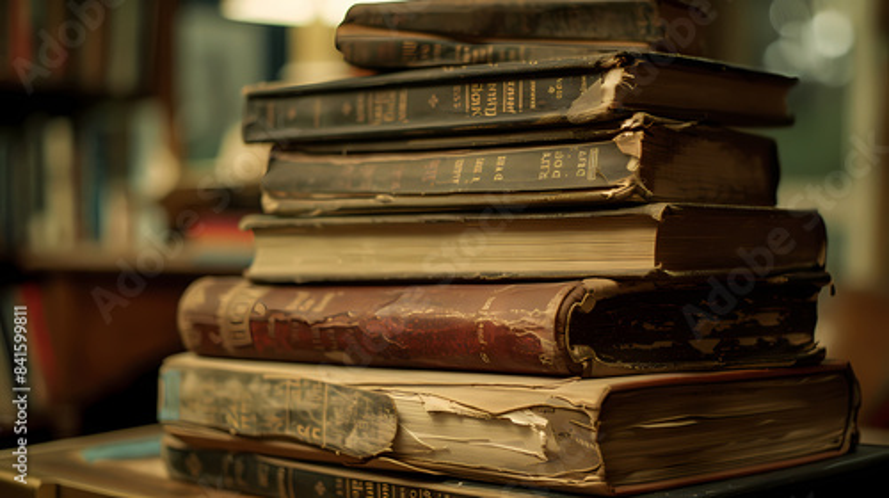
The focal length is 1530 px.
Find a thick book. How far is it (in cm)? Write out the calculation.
Location: (509, 322)
Edge pixels: (178, 322), (813, 328)
Span in the image = sqrt((813 - 178)^2 + (328 - 322)^2) = 635 px
Actual span: about 32.8 cm
Depth = focal length * actual span / span in the image = 1530 * 32.8 / 635 = 79.0 cm
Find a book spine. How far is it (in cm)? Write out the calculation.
Location: (384, 324)
Edge pixels: (178, 317), (562, 331)
Span in the image = sqrt((562 - 178)^2 + (331 - 317)^2) = 384 px
Actual span: about 20.1 cm
Depth = focal length * actual span / span in the image = 1530 * 20.1 / 384 = 80.1 cm
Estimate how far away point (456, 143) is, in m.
0.813
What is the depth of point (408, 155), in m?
0.829
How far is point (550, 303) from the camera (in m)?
0.738
